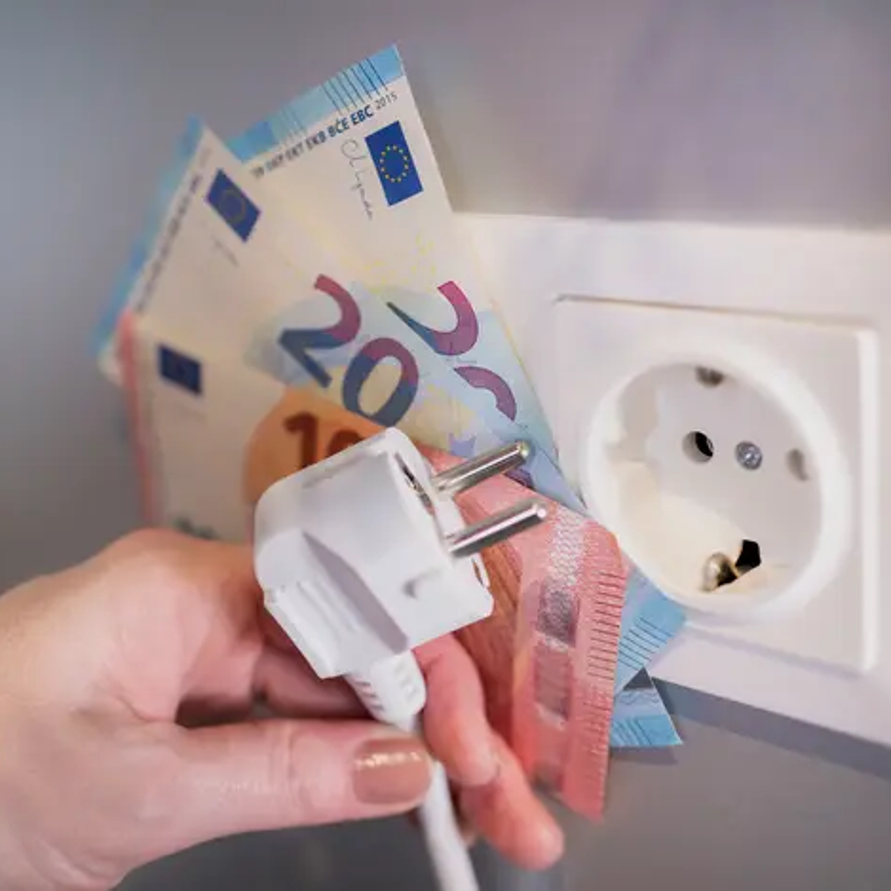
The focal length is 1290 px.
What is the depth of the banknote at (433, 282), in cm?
25.0
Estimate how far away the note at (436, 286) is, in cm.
25.0
